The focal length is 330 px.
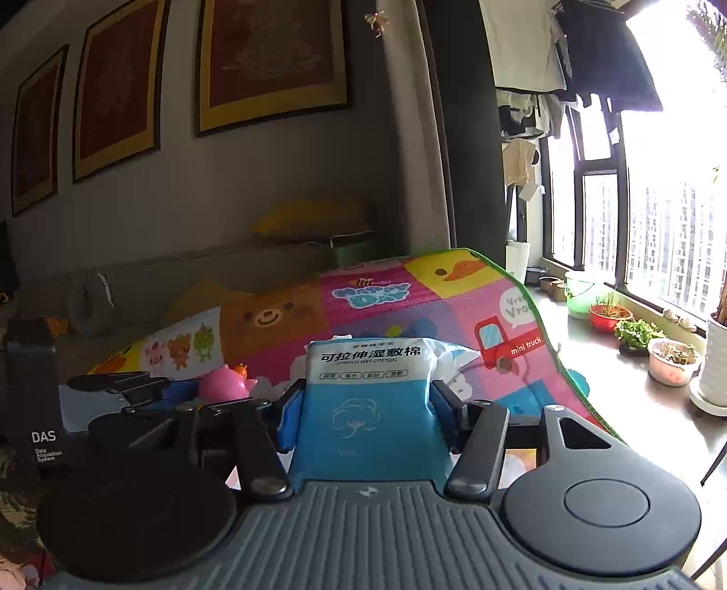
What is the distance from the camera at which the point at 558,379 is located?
0.475m

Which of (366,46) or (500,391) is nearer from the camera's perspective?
(500,391)

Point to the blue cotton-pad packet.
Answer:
[368,400]

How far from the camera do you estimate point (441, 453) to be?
0.092 metres

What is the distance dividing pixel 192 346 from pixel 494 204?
0.905m

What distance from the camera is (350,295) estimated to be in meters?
0.595

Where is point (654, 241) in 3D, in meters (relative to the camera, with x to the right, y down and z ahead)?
(2.026, -0.461, 1.713)

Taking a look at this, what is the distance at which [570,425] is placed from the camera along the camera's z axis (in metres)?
0.075

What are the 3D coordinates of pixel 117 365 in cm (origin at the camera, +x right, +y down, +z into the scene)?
(-50.9, 11.9, 54.4)

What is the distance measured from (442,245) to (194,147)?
1.185 m

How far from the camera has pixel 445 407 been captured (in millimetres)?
105

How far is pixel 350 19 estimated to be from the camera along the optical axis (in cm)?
103.0

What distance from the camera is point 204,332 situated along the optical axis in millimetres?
561

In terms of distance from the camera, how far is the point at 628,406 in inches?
44.80

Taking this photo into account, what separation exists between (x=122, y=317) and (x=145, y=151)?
783 mm

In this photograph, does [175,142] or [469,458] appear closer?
[469,458]

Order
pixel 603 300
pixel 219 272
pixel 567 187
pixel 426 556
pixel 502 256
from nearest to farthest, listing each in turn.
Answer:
1. pixel 426 556
2. pixel 502 256
3. pixel 219 272
4. pixel 603 300
5. pixel 567 187

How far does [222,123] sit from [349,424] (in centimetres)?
147.7
